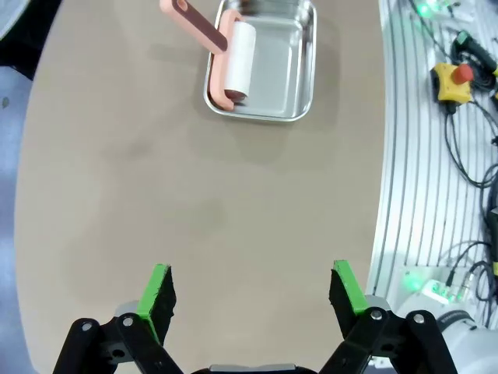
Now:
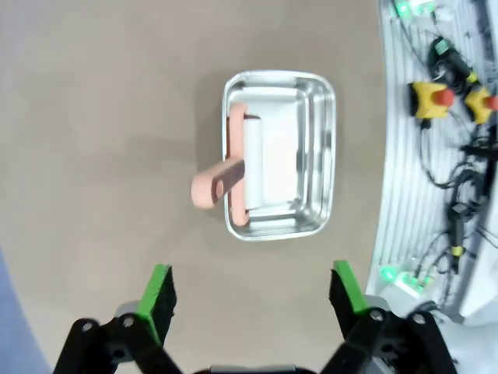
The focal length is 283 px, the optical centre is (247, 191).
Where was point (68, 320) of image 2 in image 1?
[48, 208]
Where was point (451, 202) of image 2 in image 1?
[489, 206]
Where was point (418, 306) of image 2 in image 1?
[445, 314]
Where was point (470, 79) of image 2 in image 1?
[496, 71]
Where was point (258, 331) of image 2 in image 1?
[230, 270]
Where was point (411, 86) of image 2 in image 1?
[432, 71]
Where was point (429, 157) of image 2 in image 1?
[458, 147]
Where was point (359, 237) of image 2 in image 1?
[361, 173]
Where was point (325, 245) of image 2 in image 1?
[319, 172]
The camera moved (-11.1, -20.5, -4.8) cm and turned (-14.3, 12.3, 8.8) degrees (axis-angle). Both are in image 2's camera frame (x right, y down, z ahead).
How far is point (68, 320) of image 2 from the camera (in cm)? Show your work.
In image 1: (48, 208)
Lens distortion: too large to triangulate
Depth ~ 34.9 cm
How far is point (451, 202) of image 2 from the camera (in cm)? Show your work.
In image 1: (489, 206)
Lens distortion: too large to triangulate
Depth ~ 63.0 cm
